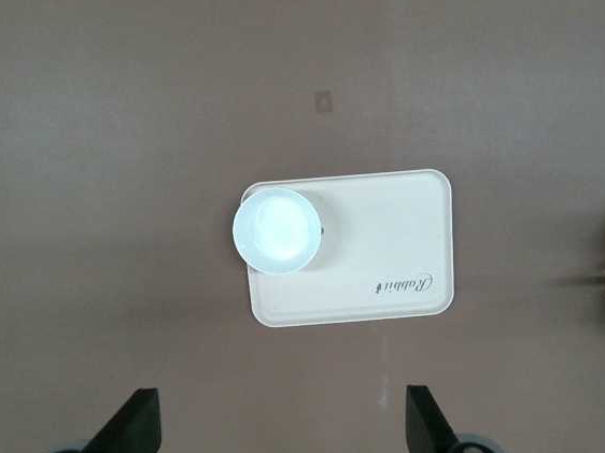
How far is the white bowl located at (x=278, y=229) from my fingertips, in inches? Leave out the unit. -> 17.3
